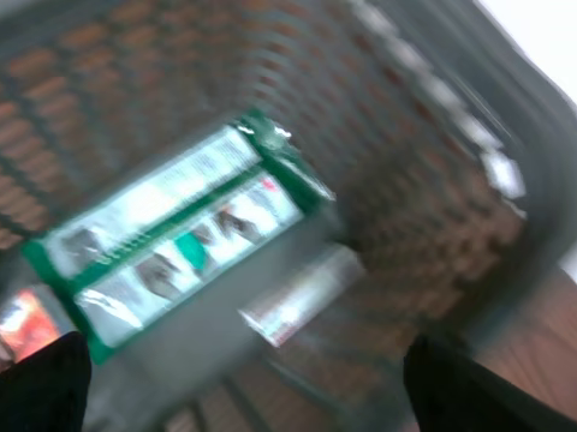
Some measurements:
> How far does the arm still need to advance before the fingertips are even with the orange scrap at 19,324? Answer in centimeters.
around 20.0 centimeters
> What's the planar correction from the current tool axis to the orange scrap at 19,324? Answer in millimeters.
203 millimeters to the left / 170 millimeters down
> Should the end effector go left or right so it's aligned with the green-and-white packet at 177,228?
left
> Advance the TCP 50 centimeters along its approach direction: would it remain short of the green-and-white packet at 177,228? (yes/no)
no
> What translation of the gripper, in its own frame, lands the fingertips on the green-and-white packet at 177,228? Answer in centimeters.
7.1 centimeters to the left / 12.3 centimeters down / 29.8 centimeters forward
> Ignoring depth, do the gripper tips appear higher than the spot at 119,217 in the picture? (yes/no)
no
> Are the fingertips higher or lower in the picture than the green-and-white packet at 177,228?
lower
